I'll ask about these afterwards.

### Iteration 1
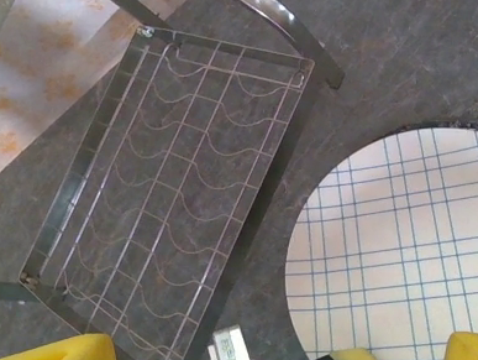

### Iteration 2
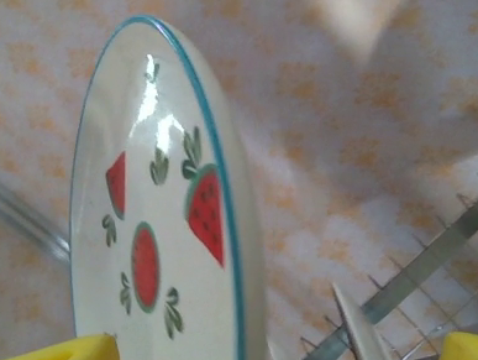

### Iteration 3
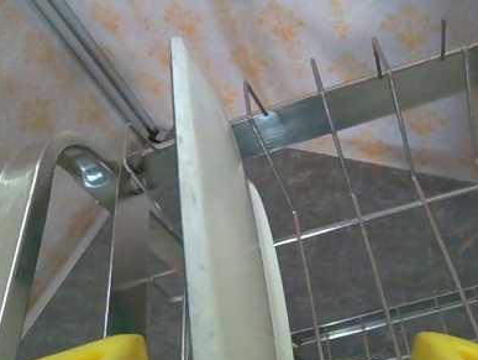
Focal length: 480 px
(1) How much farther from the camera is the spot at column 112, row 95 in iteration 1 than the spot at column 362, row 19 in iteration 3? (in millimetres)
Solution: 200
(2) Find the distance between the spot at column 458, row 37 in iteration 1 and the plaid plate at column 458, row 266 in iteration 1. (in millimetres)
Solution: 232
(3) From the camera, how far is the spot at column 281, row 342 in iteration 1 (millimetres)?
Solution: 490
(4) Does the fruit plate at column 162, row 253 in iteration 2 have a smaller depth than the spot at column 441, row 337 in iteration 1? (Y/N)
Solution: Y
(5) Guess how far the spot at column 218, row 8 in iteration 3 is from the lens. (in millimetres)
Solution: 547
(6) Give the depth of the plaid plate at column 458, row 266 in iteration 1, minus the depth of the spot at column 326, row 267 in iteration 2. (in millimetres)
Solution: -344
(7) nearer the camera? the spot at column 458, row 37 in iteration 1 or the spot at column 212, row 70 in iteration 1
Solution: spot at column 458, row 37 in iteration 1
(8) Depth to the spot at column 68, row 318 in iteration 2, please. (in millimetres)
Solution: 876
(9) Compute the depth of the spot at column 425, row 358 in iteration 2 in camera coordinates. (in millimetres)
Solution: 805
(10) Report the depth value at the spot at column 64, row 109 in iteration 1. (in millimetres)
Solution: 792
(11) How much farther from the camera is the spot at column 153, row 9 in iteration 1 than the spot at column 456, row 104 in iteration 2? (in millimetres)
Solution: 190
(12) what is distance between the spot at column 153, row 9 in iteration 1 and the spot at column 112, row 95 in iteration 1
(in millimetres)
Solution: 149
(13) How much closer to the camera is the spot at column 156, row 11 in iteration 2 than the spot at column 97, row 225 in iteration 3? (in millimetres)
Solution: 210
